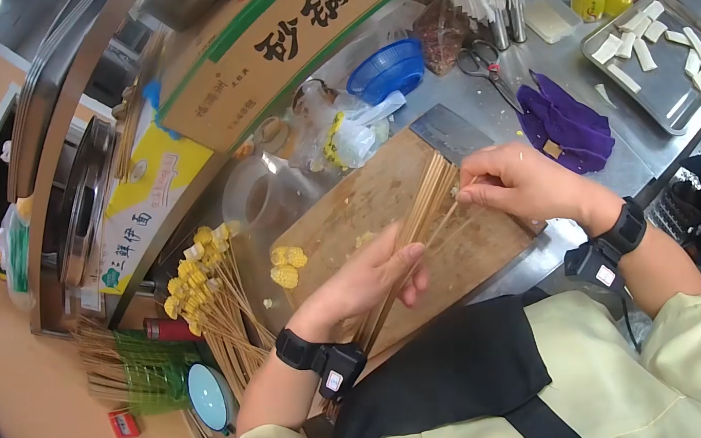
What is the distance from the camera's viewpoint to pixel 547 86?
48.8 cm

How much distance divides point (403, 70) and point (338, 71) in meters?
0.175

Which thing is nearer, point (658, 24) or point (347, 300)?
point (347, 300)

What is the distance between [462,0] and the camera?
37.6 centimetres

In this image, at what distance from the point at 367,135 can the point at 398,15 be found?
0.277m

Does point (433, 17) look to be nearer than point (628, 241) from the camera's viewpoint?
No

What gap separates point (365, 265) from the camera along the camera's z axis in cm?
29.4

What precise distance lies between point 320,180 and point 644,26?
88.1 cm

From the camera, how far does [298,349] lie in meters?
0.296

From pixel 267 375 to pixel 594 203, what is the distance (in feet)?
1.192

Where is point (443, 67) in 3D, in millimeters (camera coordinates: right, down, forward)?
(191, -330, 609)

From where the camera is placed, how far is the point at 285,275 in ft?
2.120

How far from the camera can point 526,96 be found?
512 millimetres

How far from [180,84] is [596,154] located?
25.33 inches

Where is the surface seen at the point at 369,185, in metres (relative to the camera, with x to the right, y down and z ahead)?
(0.037, -0.067, 0.626)

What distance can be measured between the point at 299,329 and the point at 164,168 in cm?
35.5

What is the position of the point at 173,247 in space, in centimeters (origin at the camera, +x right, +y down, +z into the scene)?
(-67.8, 11.6, 106.1)

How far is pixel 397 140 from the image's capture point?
61.1 cm

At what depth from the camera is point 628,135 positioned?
1.324 ft

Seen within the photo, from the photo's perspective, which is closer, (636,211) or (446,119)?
(636,211)

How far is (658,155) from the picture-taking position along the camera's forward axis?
1.225ft
